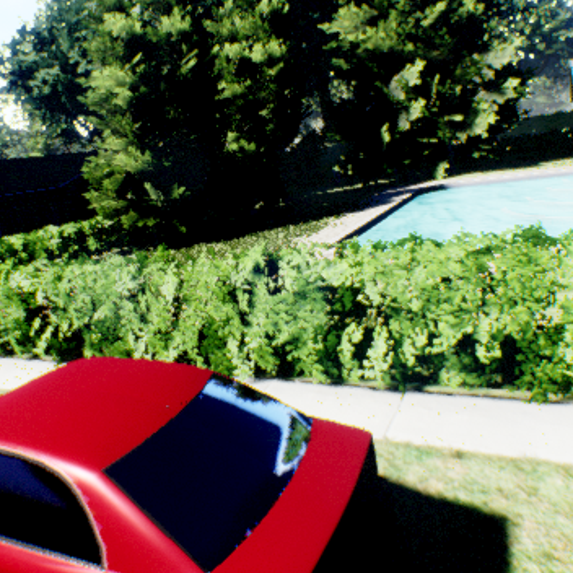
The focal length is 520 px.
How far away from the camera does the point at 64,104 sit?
39.2 meters

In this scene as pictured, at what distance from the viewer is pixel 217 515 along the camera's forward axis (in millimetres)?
2992

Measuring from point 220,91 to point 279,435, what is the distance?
2532 centimetres

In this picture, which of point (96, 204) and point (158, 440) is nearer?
point (158, 440)

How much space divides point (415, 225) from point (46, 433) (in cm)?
2897

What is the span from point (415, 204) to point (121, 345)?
25235 mm

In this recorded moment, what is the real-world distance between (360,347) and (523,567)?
4492 mm

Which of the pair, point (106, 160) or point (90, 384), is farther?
point (106, 160)

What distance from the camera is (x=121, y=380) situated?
3.94m

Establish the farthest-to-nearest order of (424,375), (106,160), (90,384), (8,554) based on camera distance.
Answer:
(106,160) → (424,375) → (90,384) → (8,554)

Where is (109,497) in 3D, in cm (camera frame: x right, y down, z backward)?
(-99, 115, -295)

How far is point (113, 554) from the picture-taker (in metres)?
2.89

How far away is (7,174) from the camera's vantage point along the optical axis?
28.6 m

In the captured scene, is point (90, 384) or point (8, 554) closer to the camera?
point (8, 554)

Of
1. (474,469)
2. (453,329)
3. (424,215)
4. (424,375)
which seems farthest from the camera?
(424,215)

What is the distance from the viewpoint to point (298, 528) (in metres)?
2.99

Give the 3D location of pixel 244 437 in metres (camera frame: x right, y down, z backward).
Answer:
(-0.29, 0.95, -3.53)

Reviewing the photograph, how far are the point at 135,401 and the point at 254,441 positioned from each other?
853 millimetres

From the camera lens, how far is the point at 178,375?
399 centimetres

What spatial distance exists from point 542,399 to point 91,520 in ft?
16.2

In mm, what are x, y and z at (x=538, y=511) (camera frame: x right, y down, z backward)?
(1912, 1706, -4600)

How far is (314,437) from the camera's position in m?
3.76

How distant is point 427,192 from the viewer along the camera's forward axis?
106 ft
